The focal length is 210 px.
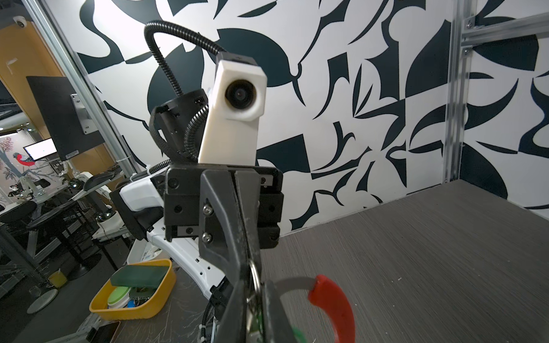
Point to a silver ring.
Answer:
[255, 272]

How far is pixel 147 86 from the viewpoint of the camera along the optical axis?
546mm

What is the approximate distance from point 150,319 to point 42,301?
2.503m

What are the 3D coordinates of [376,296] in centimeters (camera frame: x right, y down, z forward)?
(22.5, 26.2, 47.9)

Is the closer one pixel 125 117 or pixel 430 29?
pixel 125 117

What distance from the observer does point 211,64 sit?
1.811 feet

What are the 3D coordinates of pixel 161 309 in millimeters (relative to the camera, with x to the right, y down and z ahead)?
(-334, 380, 569)

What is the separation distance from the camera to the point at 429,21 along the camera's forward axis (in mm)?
609

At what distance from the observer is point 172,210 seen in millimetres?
154

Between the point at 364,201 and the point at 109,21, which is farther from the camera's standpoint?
the point at 364,201

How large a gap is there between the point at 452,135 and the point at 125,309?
1.112 meters

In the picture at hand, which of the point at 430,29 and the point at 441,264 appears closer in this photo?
the point at 441,264

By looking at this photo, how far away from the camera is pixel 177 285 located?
0.632m

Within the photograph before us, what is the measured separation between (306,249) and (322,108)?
41.0 centimetres

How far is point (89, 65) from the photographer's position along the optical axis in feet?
1.660

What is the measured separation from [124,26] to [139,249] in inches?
27.56

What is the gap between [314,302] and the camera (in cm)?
12.4

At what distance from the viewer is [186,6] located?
1.637ft
